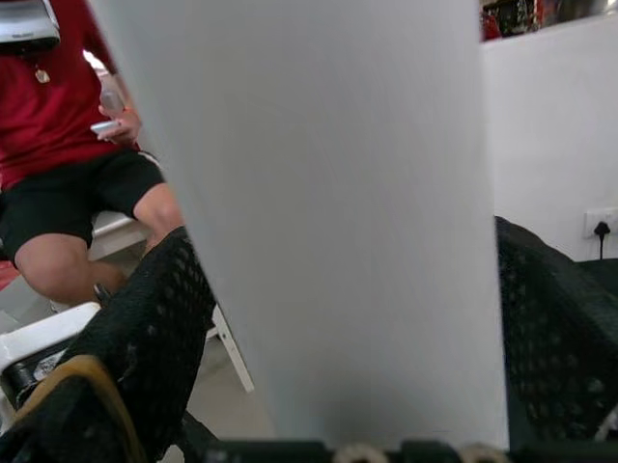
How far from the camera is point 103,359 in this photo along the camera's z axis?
5.7cm

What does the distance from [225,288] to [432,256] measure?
3.7 centimetres

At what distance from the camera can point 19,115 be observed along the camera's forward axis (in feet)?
2.925

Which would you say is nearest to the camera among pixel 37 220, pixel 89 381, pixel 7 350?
pixel 89 381

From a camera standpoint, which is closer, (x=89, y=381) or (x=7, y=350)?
(x=89, y=381)

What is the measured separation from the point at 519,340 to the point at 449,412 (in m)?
0.019

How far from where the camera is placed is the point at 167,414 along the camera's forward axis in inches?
2.62

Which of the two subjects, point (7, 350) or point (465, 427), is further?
point (7, 350)

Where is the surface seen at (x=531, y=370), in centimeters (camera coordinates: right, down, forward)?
(4.1, 2.6, 7.0)

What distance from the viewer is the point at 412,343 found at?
6.6cm

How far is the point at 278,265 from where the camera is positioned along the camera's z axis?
0.062 metres

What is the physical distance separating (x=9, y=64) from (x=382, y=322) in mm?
1129

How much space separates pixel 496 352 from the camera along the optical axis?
0.074m

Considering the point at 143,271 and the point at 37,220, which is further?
the point at 37,220

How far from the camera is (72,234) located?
874 millimetres

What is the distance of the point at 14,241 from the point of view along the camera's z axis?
0.854 metres

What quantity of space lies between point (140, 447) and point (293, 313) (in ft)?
0.105

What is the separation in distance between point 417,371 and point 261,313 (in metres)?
0.029

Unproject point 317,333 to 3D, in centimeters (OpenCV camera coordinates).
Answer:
(0.2, 1.8, 6.5)

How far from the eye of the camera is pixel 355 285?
6.1 cm

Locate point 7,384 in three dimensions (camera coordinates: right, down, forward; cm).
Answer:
(-13.4, 7.1, 17.2)

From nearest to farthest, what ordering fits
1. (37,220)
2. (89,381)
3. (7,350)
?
(89,381) → (7,350) → (37,220)

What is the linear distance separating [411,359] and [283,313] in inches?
0.93
